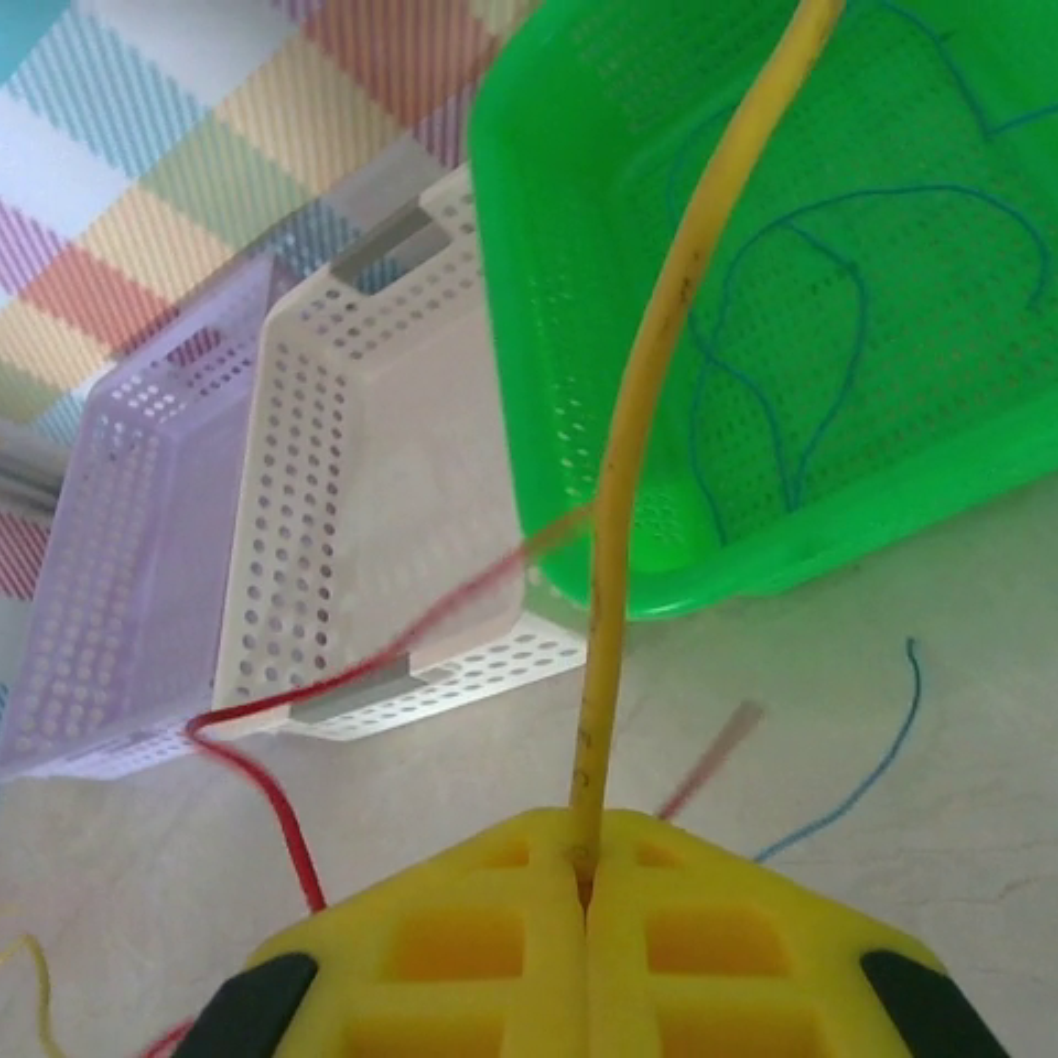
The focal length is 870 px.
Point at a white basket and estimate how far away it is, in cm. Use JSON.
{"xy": [378, 486], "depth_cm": 56.6}
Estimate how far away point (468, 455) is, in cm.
52.2
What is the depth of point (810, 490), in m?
0.371
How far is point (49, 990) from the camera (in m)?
0.589
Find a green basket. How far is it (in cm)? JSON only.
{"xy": [1030, 192], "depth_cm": 35.8}
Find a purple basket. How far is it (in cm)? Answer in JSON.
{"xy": [128, 600], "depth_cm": 69.6}
